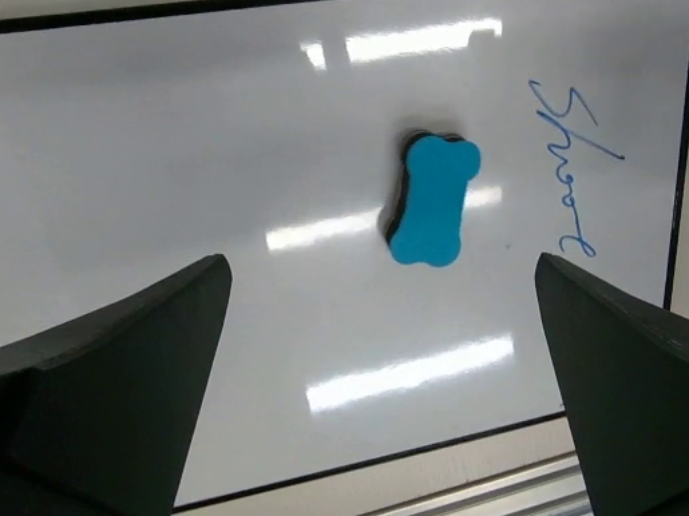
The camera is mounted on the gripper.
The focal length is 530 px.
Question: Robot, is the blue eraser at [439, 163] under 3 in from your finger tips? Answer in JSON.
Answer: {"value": false}

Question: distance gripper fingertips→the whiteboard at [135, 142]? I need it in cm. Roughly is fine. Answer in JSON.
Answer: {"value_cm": 17}

